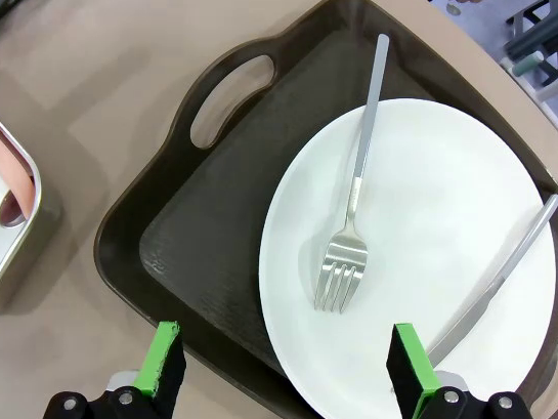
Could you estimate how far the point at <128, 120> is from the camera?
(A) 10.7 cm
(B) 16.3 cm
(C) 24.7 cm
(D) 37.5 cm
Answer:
(C)
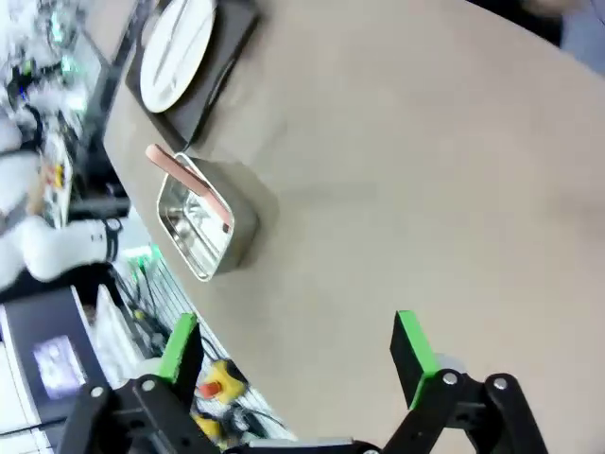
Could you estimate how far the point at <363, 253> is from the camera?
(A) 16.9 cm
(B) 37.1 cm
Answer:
(B)
